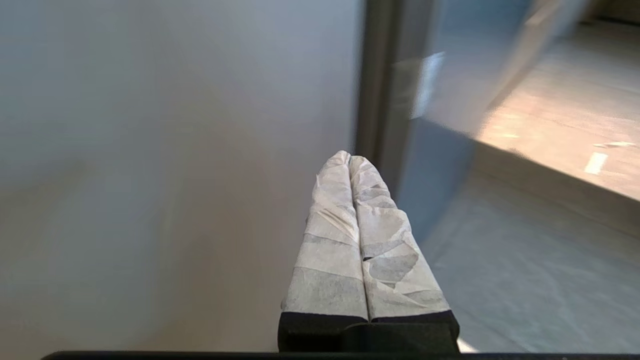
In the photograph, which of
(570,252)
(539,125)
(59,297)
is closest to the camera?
(59,297)

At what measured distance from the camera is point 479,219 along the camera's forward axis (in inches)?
43.47

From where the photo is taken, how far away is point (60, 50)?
19.5cm

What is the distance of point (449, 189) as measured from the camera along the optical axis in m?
0.998

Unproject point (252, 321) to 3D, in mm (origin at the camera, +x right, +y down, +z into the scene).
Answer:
(-113, 232, 548)

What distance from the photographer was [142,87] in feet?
0.792

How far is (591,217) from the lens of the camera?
111.2 cm

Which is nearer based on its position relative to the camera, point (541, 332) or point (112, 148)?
point (112, 148)

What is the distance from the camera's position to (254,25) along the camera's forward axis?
0.970 ft

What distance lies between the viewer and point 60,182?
0.740 ft

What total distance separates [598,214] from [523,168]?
28.4 cm

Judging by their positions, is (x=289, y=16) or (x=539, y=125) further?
(x=539, y=125)

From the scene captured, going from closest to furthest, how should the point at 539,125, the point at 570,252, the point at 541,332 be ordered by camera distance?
1. the point at 541,332
2. the point at 570,252
3. the point at 539,125

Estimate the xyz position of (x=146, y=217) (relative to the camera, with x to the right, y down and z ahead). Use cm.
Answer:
(-15.6, 3.0, 29.3)

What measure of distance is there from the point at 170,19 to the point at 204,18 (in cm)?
2.9

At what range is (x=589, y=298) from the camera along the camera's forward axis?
2.975 feet

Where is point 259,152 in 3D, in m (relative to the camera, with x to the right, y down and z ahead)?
(-0.069, -0.036, 0.377)

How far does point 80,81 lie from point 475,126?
89.7 centimetres

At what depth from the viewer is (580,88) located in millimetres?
1728

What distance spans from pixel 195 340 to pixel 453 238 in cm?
85.0

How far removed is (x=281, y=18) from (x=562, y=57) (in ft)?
7.698

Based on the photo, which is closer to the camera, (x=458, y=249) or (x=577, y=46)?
(x=458, y=249)

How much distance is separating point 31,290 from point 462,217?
1115mm
